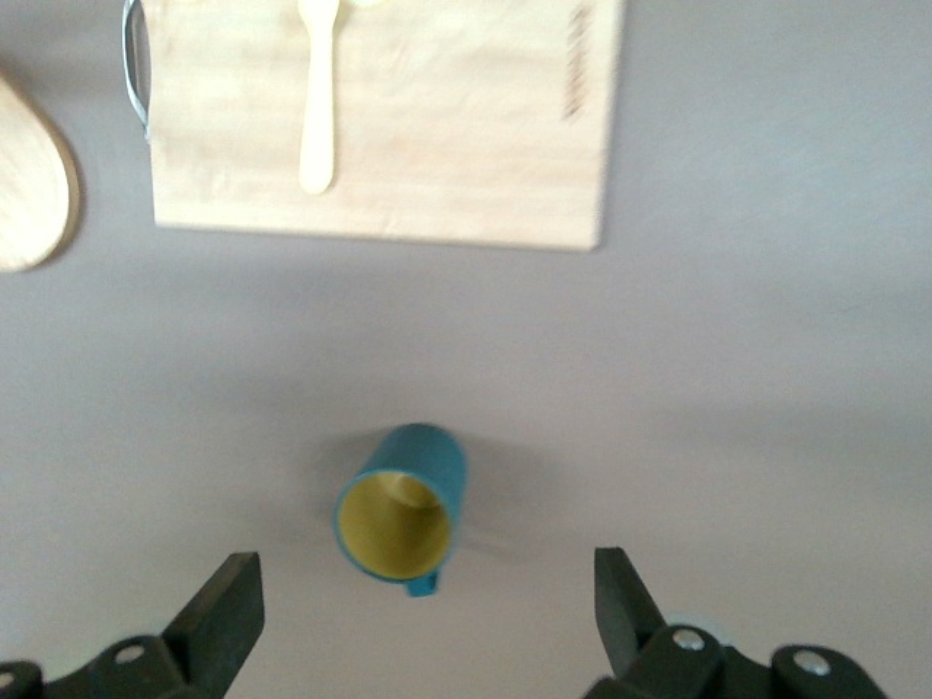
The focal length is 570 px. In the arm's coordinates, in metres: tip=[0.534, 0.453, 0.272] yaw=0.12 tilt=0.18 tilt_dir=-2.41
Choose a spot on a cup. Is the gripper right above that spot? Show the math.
Cup: pixel (424, 571)
Where the gripper would land: (503, 353)
Gap right in the picture ≈ -0.046 m
Gap up in the picture ≈ -0.132 m
Picture right, in the arm's axes = (cos(yaw), sin(yaw)) = (cos(0.12), sin(0.12)) = (0.993, 0.120)
Picture up, in the arm's axes = (-sin(yaw), cos(yaw)) = (-0.120, 0.993)
Move = gap right × picture right + gap up × picture up = -0.046 × (0.993, 0.120) + (-0.132) × (-0.120, 0.993) = (-0.030, -0.137) m
Goal = tip + move = (0.534, 0.453) + (-0.030, -0.137) = (0.504, 0.316) m
Distance to move = √((-0.030)² + (-0.137)²) = 0.140 m
Lined up (within 0.02 m)? 0.140 ≥ 0.02, so no
